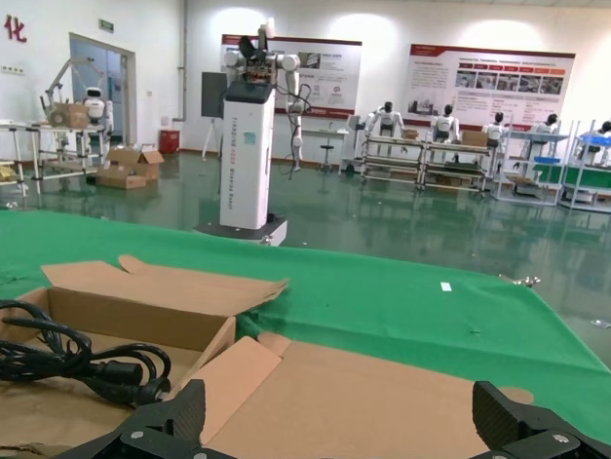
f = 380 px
### Depth of pixel (101, 191) from the viewer, in metres? Roughly is fine. Number only.
4.4

### Range to pixel (156, 25), in metres? Roughly is fine. Number only.
6.2

### How far are pixel (365, 300) and pixel (494, 244) from each other, in metres? Roughly is fine. Number only.
3.5

### Where along the depth axis is pixel (494, 244), counting from the camera, in metres? Roughly is fine. Number only.
3.6

### Could you check which is nearer to the camera, pixel (449, 173) or pixel (259, 279)?
pixel (259, 279)

### How far does the camera sit from pixel (365, 300), in metres? Roughly is fine. Number only.
0.6

### Estimate how far from the lens pixel (280, 145) is. Give it in metres. Roughly is fine. Number only.
6.3

